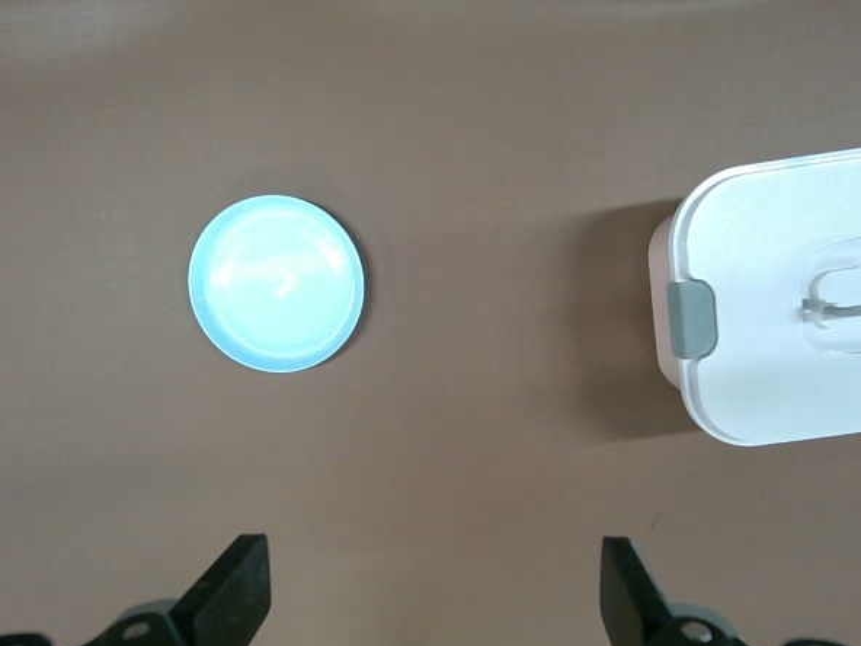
Where in the image do you see the box, and how far from the camera (in mm)? Answer in JSON.
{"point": [815, 291], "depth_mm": 467}
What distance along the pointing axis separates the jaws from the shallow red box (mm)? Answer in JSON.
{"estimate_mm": null}
